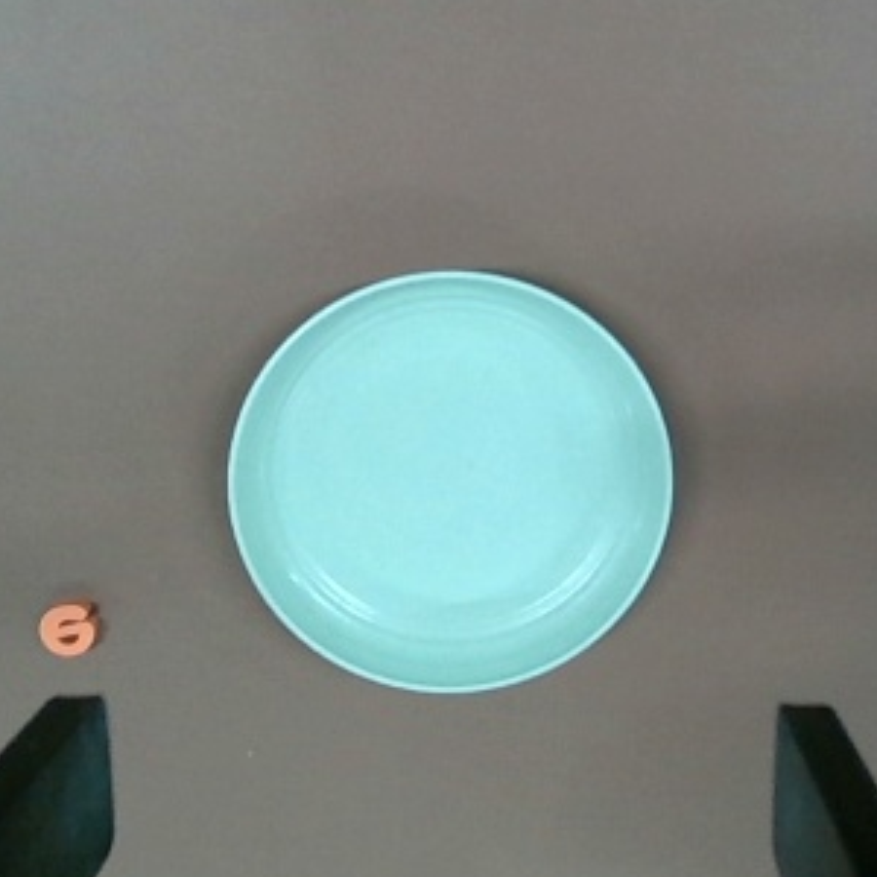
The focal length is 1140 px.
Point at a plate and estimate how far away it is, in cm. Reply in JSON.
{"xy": [451, 445], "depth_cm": 52.4}
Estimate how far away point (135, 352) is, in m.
0.515
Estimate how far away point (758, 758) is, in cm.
57.1
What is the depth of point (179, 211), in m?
0.503
